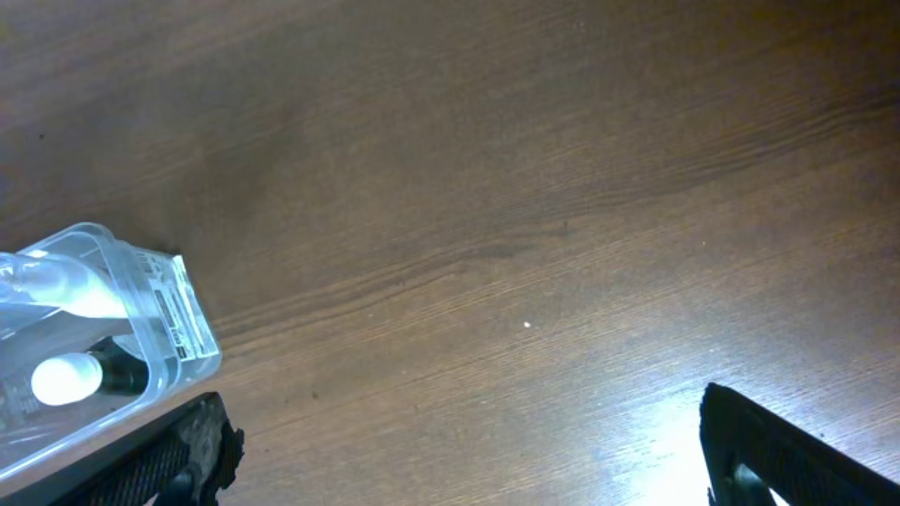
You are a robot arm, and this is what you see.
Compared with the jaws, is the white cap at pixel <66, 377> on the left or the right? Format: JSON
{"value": "left"}

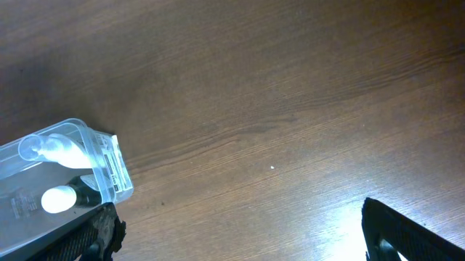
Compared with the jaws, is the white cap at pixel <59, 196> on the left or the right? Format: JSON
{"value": "left"}

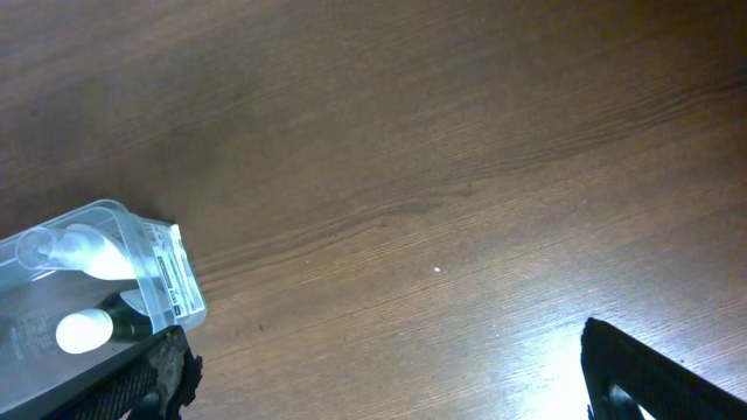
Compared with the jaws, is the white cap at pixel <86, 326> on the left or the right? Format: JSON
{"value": "left"}

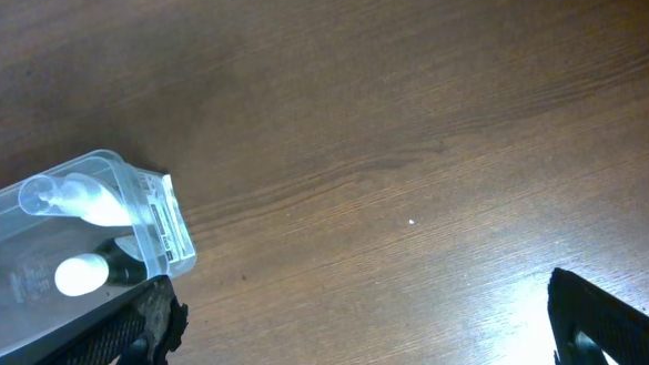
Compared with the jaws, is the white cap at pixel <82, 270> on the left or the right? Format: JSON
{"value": "left"}

